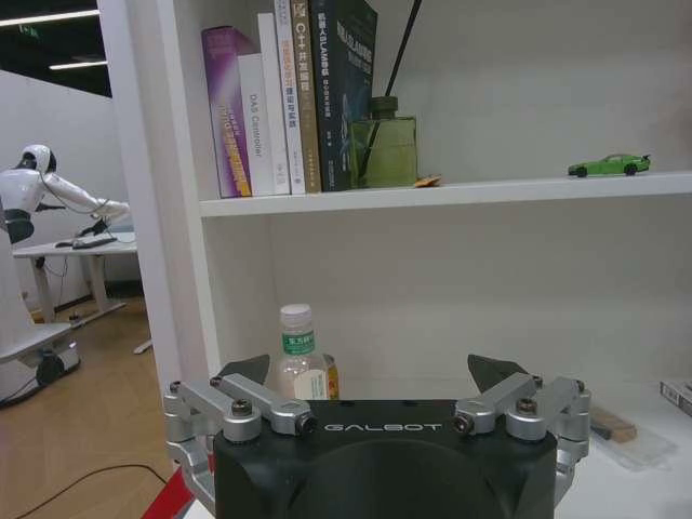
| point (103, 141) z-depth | 4.471 m |
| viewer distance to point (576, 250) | 0.675 m |
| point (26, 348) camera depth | 2.352 m |
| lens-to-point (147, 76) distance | 0.726 m |
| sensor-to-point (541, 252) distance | 0.684 m |
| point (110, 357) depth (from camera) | 2.903 m |
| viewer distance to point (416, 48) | 0.648 m |
